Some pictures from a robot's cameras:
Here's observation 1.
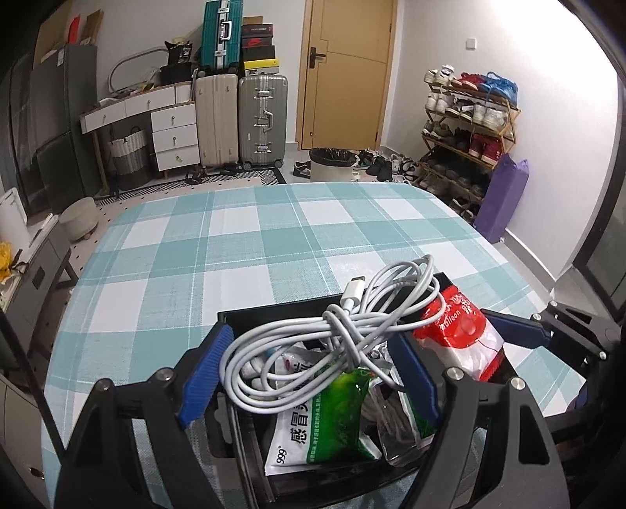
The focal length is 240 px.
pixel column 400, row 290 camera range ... 0.137 m
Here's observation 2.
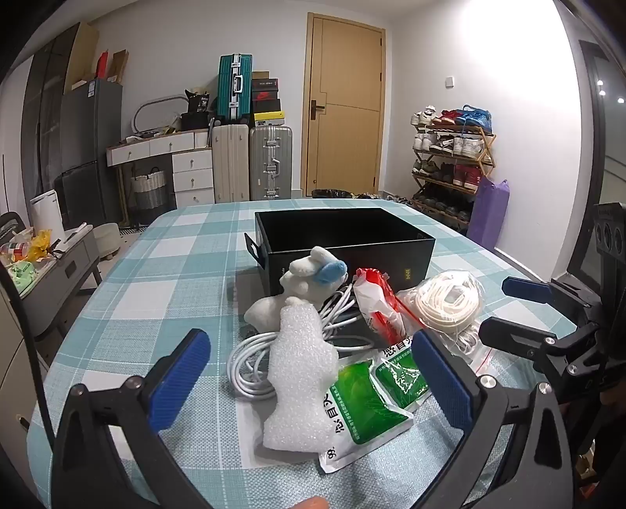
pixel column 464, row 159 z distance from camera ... 1.250 m
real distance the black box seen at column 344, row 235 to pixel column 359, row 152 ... 2.469 m
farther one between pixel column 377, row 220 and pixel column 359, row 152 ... Pixel column 359, row 152
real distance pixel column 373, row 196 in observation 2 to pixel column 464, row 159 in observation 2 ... 1.172 m
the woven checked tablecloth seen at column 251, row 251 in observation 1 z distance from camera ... 0.297 m
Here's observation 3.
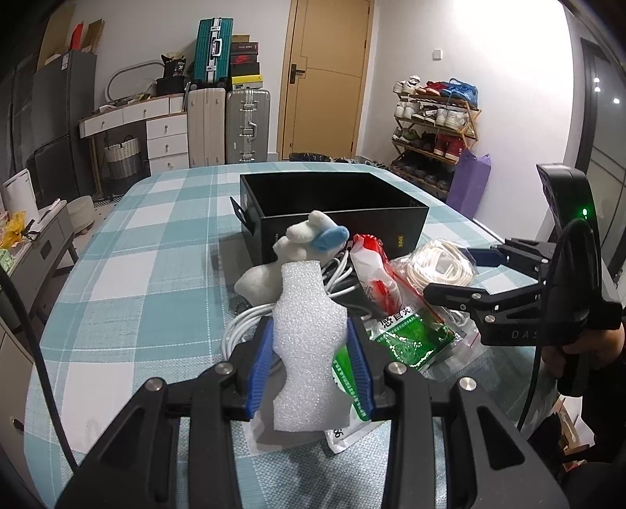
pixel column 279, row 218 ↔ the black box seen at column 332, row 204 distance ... 0.153 m
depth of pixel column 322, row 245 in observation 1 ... 0.318 m
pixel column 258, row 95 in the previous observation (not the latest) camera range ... 1.643 m
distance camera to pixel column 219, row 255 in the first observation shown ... 0.287 m
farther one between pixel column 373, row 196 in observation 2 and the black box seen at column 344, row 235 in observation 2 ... Pixel column 373, row 196 in observation 2
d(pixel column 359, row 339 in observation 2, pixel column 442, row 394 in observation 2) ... 0.138 m
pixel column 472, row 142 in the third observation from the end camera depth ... 1.088 m
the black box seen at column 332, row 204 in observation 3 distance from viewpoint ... 0.316 m
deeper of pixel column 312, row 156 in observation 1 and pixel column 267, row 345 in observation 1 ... Pixel column 312, row 156 in observation 1
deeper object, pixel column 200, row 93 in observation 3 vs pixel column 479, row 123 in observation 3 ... Pixel column 200, row 93 in observation 3
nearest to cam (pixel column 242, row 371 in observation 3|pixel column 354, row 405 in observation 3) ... Pixel column 242, row 371 in observation 3
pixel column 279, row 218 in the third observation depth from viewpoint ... 0.180 m
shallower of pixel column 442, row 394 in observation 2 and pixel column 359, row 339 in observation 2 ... Pixel column 442, row 394 in observation 2
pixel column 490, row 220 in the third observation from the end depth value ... 1.087 m
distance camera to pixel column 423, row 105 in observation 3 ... 1.377 m
